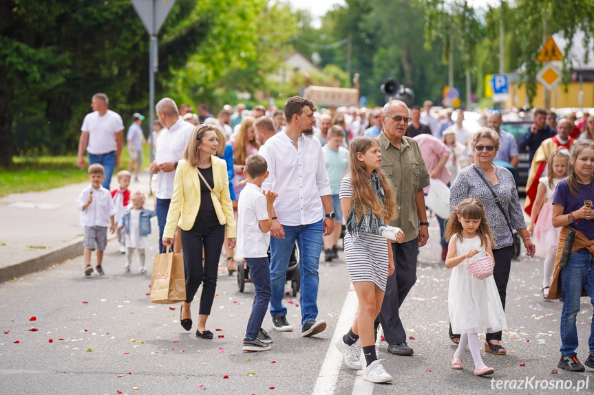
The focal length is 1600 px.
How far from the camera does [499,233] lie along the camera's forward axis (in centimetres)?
1270

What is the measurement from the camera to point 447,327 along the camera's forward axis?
1450 centimetres

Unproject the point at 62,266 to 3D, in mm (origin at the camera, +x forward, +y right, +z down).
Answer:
(21062, -3087, 905)

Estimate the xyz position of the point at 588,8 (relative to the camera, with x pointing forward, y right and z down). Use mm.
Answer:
(35969, 6556, -4252)

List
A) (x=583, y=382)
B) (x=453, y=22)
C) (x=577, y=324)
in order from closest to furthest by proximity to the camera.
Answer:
1. (x=583, y=382)
2. (x=577, y=324)
3. (x=453, y=22)

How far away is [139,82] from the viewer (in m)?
54.8

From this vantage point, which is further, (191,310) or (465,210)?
(191,310)

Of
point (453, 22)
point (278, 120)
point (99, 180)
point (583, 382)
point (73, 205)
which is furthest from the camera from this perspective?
point (453, 22)

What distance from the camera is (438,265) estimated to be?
21.5 metres

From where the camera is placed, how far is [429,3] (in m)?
38.3

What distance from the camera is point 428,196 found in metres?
21.7

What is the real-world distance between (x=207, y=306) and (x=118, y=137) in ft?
37.1

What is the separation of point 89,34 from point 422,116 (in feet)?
39.9

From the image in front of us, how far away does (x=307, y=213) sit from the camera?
13.8 metres

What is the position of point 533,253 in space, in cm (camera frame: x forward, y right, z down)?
(1282, 189, 45)

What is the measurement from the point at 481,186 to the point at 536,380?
6.90 feet

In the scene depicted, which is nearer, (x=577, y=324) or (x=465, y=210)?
(x=465, y=210)

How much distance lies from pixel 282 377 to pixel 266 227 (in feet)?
6.68

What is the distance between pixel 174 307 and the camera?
16297 millimetres

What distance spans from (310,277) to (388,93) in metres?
26.6

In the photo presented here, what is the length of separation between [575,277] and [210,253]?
3.41m

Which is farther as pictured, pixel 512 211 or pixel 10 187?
pixel 10 187

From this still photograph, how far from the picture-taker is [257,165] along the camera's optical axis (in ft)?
42.9
